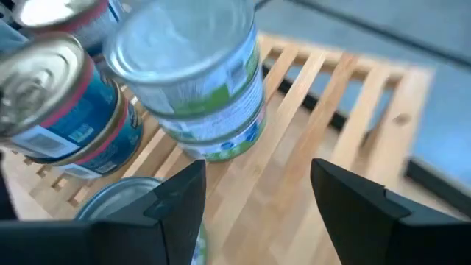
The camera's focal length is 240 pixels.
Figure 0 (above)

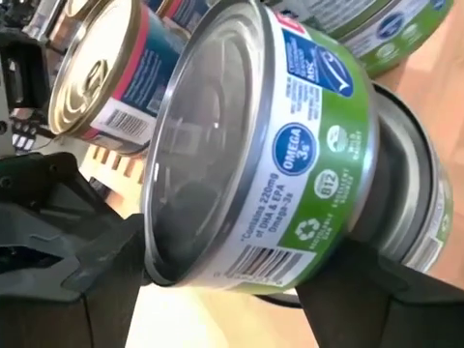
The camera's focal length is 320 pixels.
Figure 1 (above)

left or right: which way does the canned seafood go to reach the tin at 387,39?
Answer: Right.
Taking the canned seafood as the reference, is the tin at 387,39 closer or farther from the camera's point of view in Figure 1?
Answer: Farther.
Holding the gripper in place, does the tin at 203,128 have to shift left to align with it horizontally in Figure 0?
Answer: No.
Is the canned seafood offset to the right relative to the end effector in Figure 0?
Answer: No.
